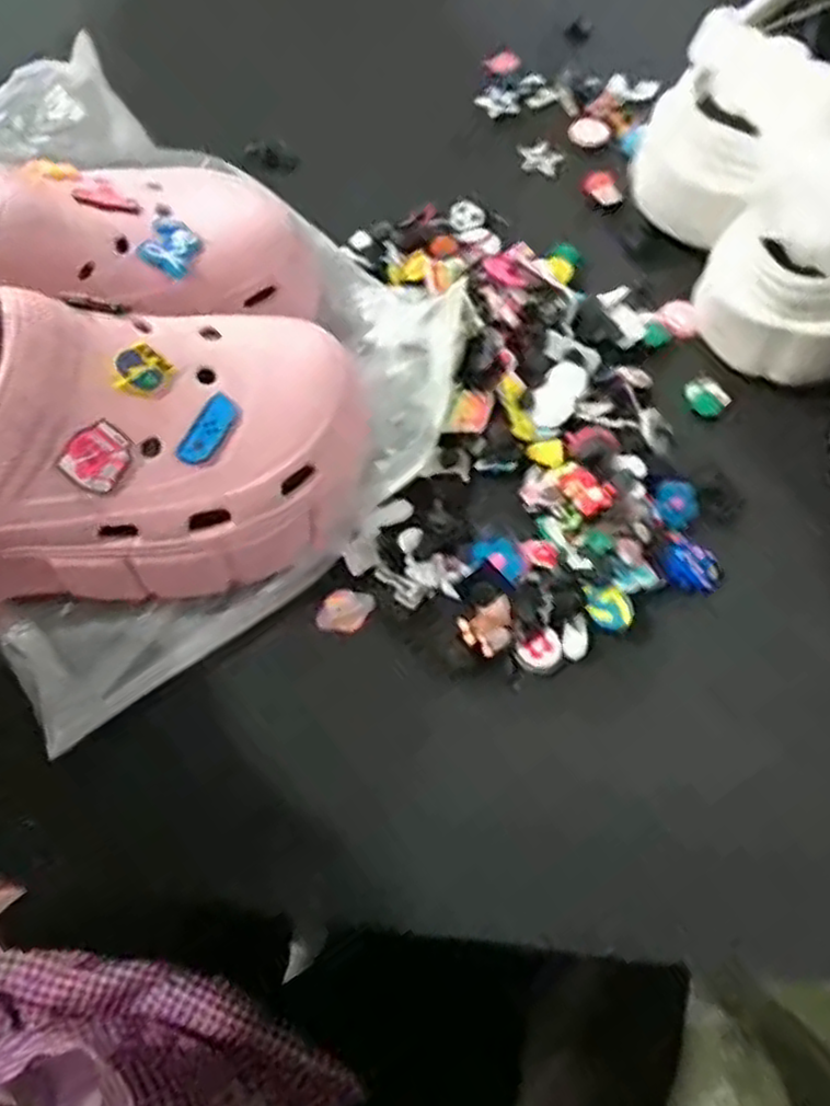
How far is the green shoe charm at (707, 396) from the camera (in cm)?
44.3
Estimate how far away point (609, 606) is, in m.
0.371
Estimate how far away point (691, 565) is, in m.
0.389
